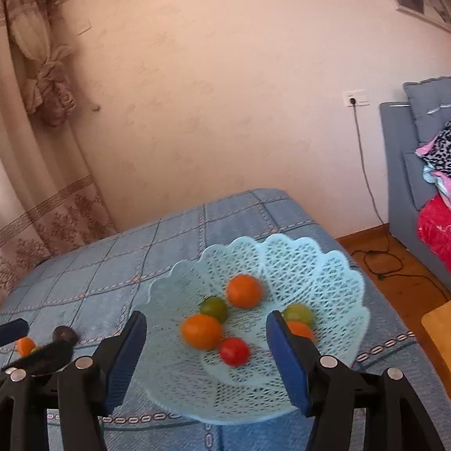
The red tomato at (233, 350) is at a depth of 0.193 meters.
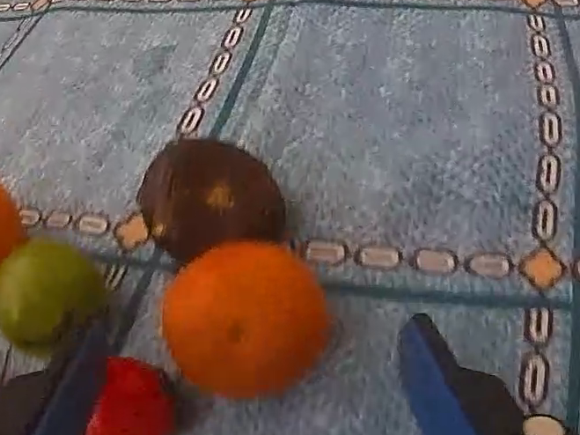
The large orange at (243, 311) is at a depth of 0.117 meters.
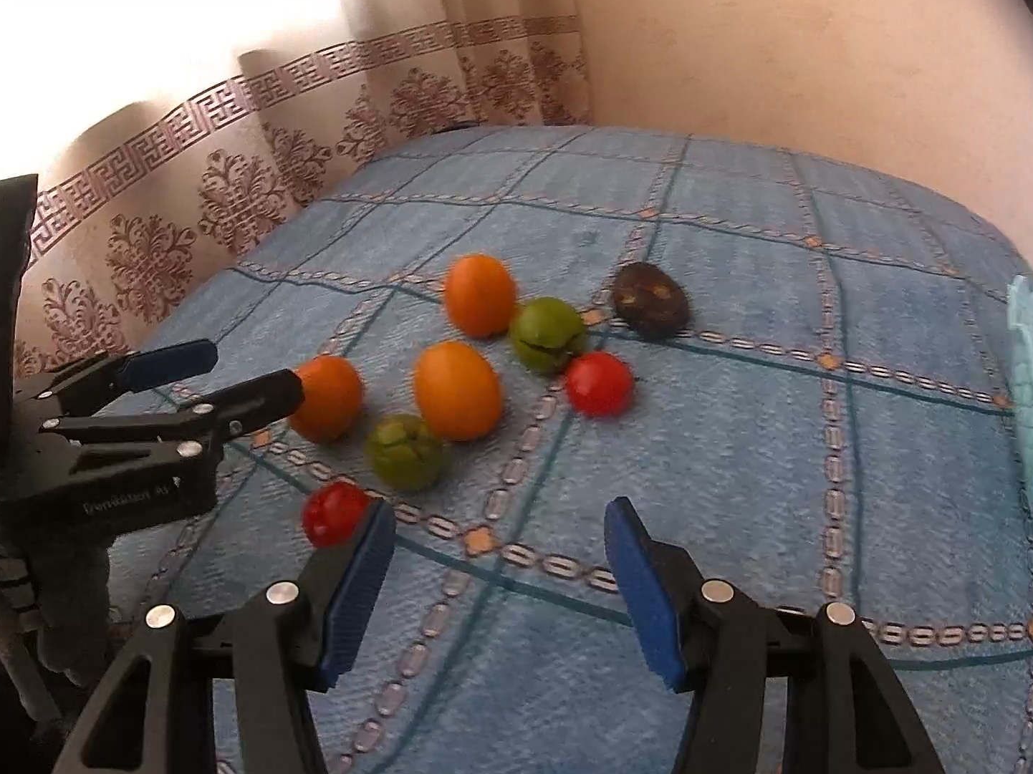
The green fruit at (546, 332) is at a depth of 0.184 meters.
